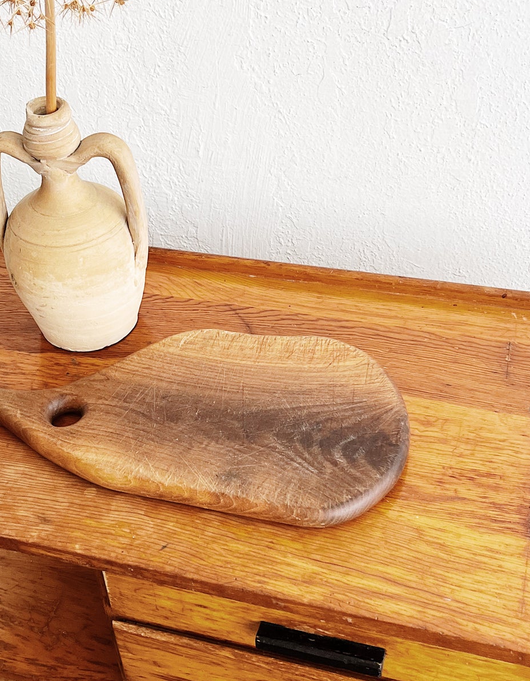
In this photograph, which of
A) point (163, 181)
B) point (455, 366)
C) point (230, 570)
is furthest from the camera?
point (163, 181)

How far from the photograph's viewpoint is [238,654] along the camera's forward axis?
86 centimetres

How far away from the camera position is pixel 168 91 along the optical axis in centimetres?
111

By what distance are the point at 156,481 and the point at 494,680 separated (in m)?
0.36

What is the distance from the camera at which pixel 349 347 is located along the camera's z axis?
0.95 metres

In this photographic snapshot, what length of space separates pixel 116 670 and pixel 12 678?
149mm

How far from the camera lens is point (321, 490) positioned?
805mm

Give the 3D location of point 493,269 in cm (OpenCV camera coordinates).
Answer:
(30, -9, 116)

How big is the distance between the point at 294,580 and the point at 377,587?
0.24 feet

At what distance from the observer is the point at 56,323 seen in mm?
969

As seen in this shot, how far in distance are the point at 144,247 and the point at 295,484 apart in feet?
1.11

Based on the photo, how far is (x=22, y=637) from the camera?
1.12 metres

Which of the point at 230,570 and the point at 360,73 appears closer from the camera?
the point at 230,570

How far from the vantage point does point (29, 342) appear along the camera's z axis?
40.8 inches

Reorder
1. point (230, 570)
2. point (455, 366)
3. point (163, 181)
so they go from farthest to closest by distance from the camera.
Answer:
point (163, 181), point (455, 366), point (230, 570)

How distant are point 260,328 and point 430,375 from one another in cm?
21

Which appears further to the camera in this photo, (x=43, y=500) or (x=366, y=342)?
(x=366, y=342)

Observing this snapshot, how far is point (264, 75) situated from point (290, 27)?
7 centimetres

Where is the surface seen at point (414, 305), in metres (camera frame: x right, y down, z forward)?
(0.19, -0.04, 1.07)

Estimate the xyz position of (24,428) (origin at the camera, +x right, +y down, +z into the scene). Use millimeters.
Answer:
(-254, 93, 885)

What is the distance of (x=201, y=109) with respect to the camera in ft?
3.65

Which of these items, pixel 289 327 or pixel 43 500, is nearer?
pixel 43 500

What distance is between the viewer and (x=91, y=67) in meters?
1.12
